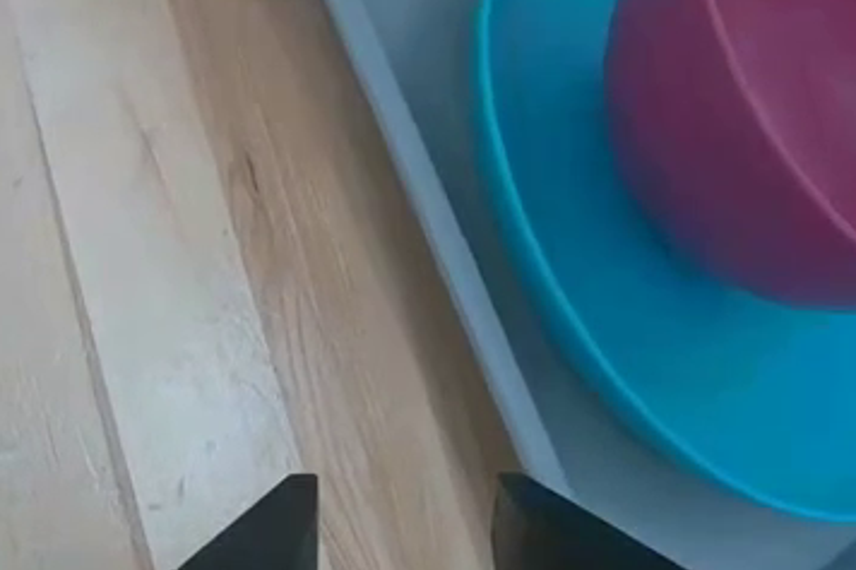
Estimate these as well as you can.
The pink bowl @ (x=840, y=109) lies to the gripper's right.
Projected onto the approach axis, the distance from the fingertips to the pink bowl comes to 0.198 metres.
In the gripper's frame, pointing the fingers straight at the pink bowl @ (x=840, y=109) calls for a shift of 0.171 metres to the right and 0.045 metres up.
